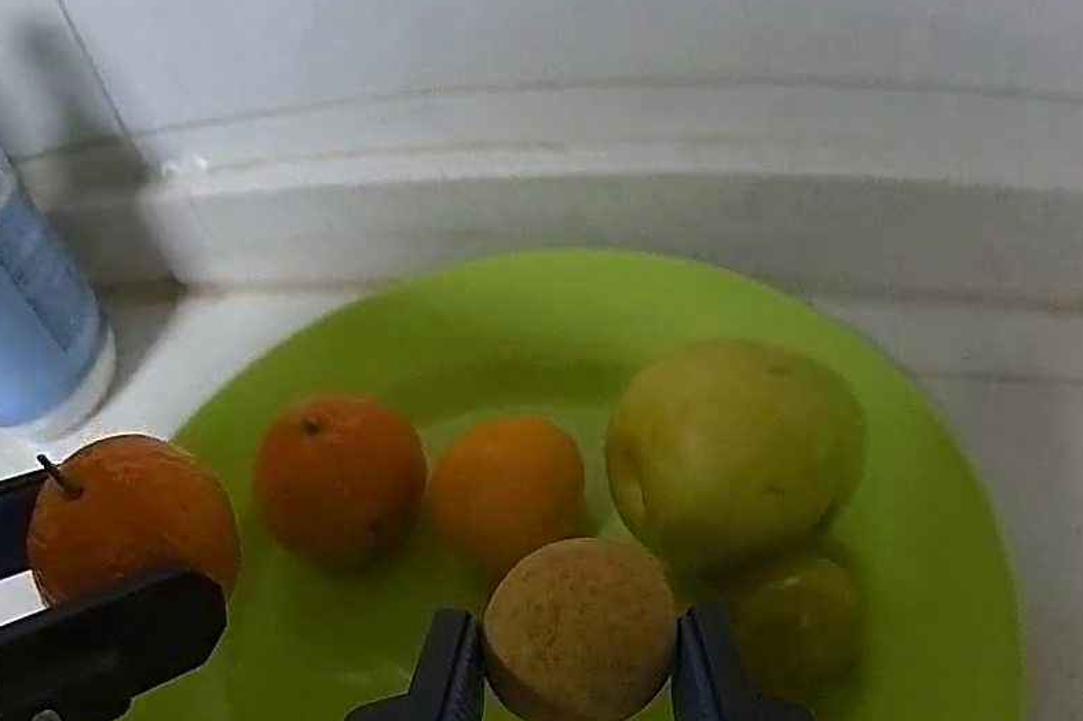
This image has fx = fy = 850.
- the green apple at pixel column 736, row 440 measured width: 55 millimetres
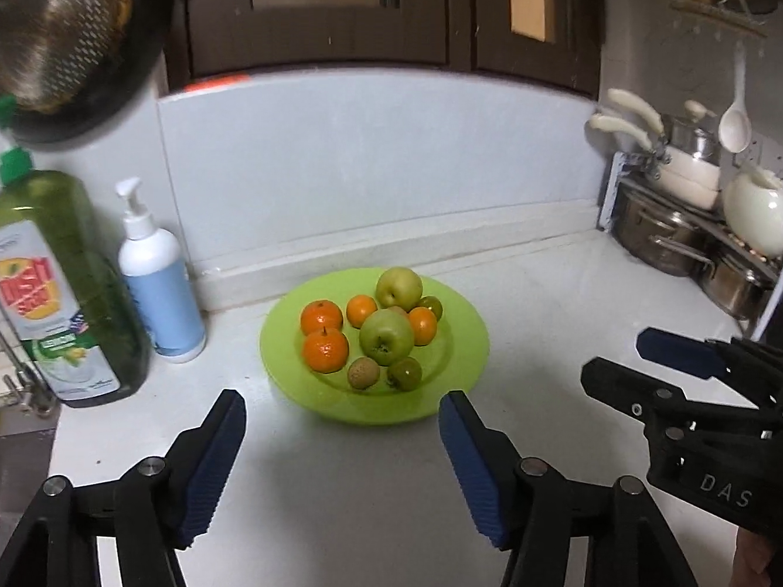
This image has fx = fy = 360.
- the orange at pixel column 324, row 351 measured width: 41 millimetres
